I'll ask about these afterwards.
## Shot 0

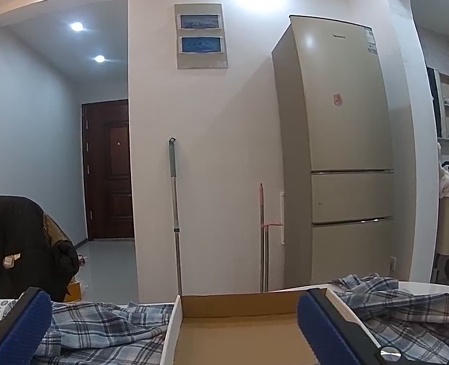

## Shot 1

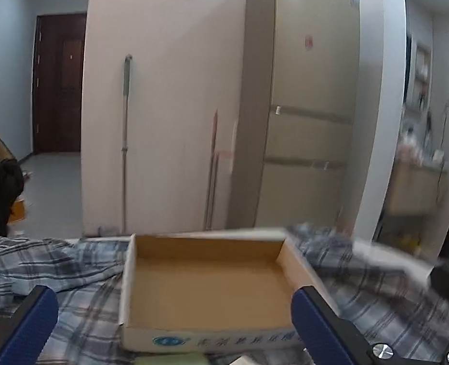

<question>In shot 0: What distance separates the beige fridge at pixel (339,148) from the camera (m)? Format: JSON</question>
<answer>{"result_m": 1.40}</answer>
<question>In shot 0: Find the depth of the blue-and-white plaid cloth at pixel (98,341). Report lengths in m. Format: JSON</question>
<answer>{"result_m": 0.33}</answer>
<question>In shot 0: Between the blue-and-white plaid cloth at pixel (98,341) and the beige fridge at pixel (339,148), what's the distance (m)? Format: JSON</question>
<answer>{"result_m": 1.36}</answer>
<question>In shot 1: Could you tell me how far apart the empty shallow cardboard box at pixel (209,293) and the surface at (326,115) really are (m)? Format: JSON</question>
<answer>{"result_m": 1.31}</answer>
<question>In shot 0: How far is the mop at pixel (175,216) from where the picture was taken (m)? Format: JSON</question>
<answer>{"result_m": 1.78}</answer>
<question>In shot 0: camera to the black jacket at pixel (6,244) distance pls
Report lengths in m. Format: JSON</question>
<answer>{"result_m": 1.16}</answer>
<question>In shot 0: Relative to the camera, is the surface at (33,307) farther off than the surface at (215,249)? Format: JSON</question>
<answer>{"result": false}</answer>
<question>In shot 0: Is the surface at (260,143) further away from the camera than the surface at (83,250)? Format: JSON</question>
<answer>{"result": false}</answer>
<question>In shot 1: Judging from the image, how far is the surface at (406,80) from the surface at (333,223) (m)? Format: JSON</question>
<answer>{"result_m": 1.59}</answer>
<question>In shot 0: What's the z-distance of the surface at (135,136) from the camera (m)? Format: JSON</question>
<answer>{"result_m": 1.77}</answer>
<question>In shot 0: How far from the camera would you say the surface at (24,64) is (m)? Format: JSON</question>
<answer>{"result_m": 2.40}</answer>
